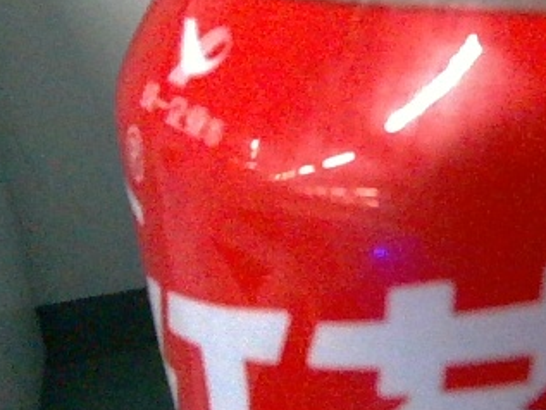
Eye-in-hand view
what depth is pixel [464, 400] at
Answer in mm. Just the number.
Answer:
91
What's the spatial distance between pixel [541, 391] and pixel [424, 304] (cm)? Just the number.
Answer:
1.9
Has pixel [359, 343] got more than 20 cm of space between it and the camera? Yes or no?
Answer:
no
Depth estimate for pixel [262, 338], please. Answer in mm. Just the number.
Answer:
103
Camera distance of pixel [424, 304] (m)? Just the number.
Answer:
0.092
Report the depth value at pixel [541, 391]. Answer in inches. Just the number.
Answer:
3.5
